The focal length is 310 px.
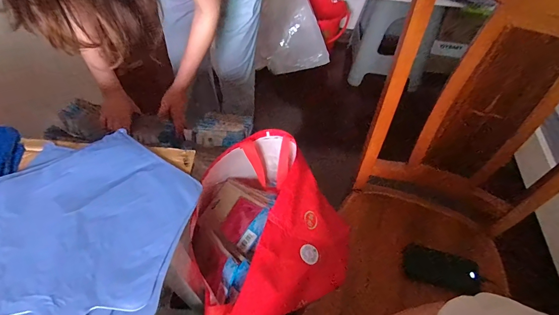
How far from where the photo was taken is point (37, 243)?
0.35 meters

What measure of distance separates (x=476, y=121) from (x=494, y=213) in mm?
258

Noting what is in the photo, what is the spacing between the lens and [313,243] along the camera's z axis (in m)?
0.65

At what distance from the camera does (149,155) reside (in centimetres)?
43.6

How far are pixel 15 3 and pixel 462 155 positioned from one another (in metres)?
0.93

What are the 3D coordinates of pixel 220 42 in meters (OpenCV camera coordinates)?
(-0.181, -0.352, 0.960)

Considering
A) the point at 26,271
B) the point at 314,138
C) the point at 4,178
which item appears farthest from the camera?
the point at 314,138

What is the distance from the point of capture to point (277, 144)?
709 millimetres

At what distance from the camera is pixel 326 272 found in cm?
63.9

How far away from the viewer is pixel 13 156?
0.42 metres

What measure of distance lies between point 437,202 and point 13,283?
0.83 meters

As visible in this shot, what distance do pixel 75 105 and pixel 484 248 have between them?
1132 millimetres

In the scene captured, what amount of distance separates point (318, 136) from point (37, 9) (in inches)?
51.63

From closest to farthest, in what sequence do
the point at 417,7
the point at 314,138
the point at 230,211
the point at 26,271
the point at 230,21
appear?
the point at 26,271 → the point at 417,7 → the point at 230,211 → the point at 230,21 → the point at 314,138

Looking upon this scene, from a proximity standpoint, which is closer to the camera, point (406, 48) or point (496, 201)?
point (406, 48)

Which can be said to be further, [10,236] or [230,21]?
[230,21]

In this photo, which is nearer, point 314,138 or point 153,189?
point 153,189

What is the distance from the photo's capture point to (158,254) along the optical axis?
0.36 m

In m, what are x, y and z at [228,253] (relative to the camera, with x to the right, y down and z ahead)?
(-0.098, 0.182, 0.595)

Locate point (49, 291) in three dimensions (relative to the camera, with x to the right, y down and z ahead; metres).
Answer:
(-0.238, 0.139, 0.323)

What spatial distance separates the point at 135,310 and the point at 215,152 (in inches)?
21.37

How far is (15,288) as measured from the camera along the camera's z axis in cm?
32.5

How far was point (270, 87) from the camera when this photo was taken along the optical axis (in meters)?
1.65
